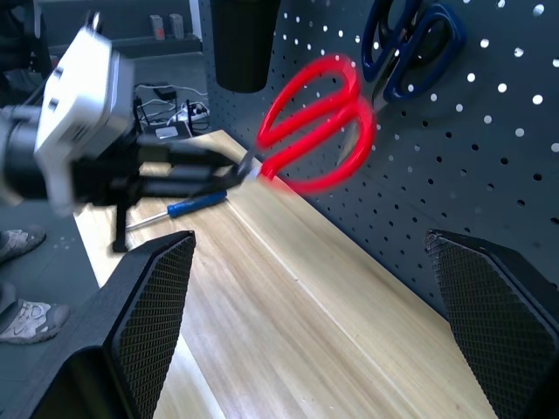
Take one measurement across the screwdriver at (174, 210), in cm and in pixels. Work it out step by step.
Physical span ≈ 12.0 cm
Opposite edges: (142, 220), (226, 195)
Apparent span = √((226 - 142)² + (220 - 195)²) = 88 px
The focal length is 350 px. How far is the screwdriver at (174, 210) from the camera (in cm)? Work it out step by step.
Distance from the camera = focal length × physical span / apparent span = 350 × 12.0 / 88 = 47.7 cm
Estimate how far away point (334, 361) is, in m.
0.322
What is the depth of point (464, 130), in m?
0.260
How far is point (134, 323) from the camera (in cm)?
6.5
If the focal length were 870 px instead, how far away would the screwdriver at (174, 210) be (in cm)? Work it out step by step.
Distance from the camera = focal length × physical span / apparent span = 870 × 12.0 / 88 = 118.6 cm
